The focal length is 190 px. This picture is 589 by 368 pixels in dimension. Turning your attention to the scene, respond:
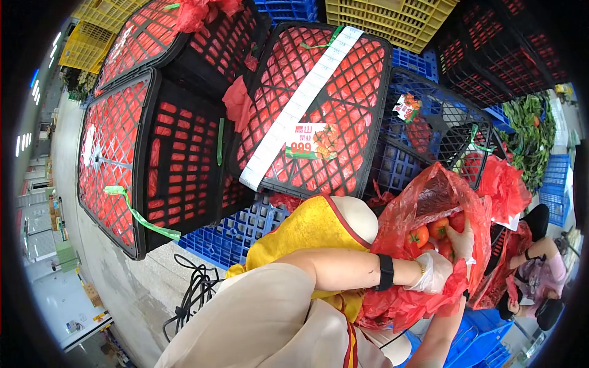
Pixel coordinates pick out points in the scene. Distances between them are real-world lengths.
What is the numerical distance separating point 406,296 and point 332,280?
0.145 metres

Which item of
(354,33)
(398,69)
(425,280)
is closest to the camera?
(425,280)

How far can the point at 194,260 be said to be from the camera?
38.41 inches

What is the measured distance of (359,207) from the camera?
0.320 m

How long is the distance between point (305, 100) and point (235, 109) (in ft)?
0.579

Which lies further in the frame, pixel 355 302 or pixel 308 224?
pixel 355 302

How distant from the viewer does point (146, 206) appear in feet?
0.768

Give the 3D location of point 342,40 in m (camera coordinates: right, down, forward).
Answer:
(0.110, -0.400, 0.385)

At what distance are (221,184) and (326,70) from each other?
39.6cm

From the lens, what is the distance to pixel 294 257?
0.270m

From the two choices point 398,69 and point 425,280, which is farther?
point 398,69

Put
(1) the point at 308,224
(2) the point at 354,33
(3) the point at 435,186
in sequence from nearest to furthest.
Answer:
(1) the point at 308,224
(2) the point at 354,33
(3) the point at 435,186

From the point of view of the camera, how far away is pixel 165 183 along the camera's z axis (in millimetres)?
283

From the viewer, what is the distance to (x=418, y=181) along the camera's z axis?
40.1cm

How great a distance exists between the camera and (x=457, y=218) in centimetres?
40.3

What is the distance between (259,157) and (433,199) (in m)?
0.499

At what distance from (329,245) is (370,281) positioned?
9.3 centimetres

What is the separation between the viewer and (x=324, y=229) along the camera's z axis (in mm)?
308

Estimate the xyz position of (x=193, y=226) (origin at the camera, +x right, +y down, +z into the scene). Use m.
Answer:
(-0.261, 0.092, 0.394)

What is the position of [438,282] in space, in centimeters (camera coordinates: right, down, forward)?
(23.1, 16.2, 22.8)

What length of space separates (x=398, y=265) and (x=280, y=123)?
385 mm

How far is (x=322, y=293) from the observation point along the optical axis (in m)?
0.382

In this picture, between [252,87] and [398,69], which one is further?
[398,69]
